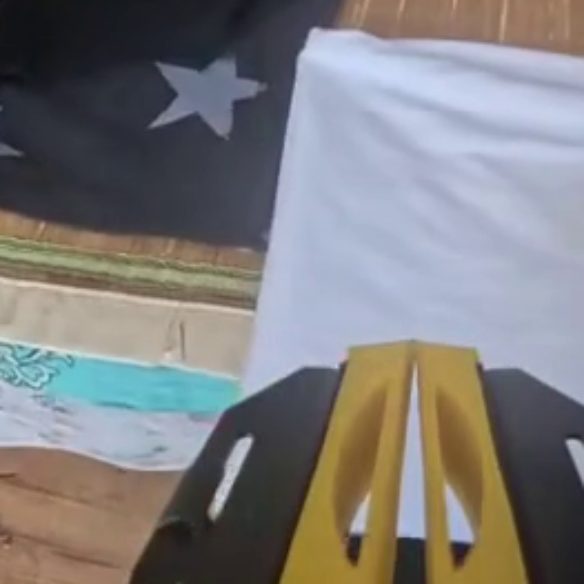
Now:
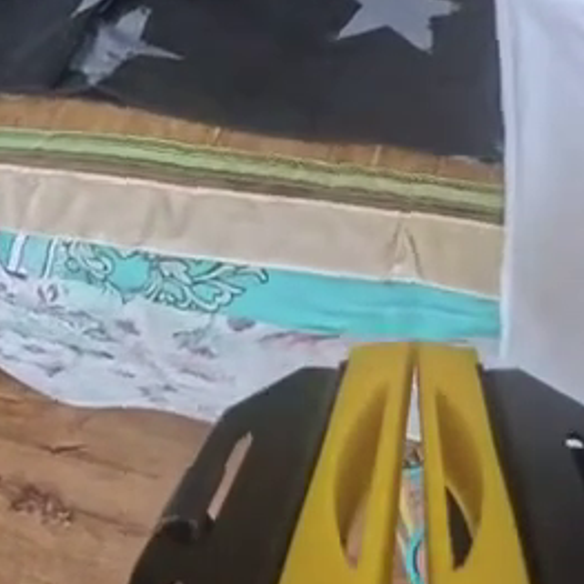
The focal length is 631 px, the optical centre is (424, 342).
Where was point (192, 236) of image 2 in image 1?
[16, 325]
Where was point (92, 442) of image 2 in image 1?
[25, 470]
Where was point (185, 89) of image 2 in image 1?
[20, 186]
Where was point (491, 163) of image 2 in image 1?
[260, 251]
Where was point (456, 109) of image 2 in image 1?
[240, 197]
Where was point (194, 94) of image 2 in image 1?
[26, 191]
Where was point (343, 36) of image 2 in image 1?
[156, 125]
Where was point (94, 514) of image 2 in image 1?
[30, 536]
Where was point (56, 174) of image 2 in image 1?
out of view
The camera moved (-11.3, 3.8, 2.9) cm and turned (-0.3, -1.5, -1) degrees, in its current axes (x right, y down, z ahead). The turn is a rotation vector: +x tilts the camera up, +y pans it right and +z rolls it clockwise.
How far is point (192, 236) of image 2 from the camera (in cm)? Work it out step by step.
In image 1: (16, 325)
Lens distortion: too large to triangulate
Depth ≈ 30.2 cm
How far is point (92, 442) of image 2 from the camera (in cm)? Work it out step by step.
In image 1: (25, 470)
Lens distortion: too large to triangulate
Depth ≈ 86.6 cm
